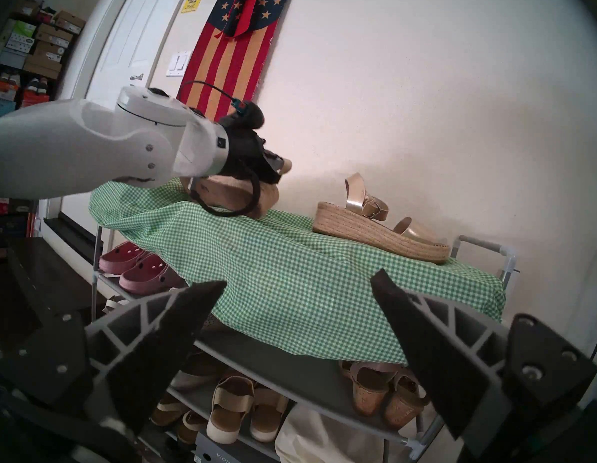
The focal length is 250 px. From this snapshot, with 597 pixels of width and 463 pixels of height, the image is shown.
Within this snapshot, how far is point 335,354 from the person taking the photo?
32.8 cm

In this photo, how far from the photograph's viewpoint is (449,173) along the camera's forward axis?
22.81 inches

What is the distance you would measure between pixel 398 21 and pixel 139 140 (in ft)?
2.590

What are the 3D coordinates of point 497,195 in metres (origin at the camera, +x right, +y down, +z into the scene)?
(0.491, -0.086, 0.542)

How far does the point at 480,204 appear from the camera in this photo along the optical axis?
55.7cm

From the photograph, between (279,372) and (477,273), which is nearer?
(477,273)

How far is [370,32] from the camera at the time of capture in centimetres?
62.7

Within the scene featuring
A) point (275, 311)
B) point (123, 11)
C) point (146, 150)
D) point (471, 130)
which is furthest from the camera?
point (123, 11)

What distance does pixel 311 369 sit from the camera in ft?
1.681

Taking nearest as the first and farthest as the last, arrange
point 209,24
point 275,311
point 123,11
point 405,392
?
point 275,311 < point 405,392 < point 209,24 < point 123,11

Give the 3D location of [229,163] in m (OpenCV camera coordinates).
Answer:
(-0.094, -0.092, 0.324)

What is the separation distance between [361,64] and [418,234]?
54.0 cm

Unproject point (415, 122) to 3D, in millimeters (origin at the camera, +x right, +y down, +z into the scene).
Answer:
(308, -285, 602)

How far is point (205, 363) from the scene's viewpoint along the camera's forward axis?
614mm

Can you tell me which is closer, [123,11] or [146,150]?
[146,150]

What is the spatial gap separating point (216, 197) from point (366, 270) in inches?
9.41

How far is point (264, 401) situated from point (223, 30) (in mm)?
1148

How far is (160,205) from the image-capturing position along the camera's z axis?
0.470 meters

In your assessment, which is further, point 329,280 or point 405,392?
point 405,392

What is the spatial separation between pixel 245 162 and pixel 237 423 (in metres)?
0.504

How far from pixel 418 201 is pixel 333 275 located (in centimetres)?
41.1

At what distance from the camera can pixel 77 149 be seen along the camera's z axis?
7.30 inches

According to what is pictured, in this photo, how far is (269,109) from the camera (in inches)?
29.21
